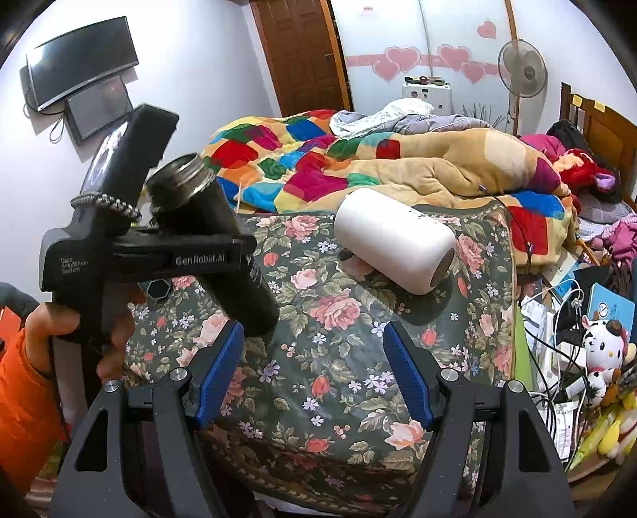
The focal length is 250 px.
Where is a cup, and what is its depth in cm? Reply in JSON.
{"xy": [211, 214], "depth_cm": 16.7}
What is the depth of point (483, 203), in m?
0.45
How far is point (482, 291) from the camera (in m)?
0.28
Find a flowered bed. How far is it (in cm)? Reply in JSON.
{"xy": [339, 358], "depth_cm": 24.2}
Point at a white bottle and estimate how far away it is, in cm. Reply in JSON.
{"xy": [393, 241], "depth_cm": 23.6}
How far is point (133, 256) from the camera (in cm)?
8.9
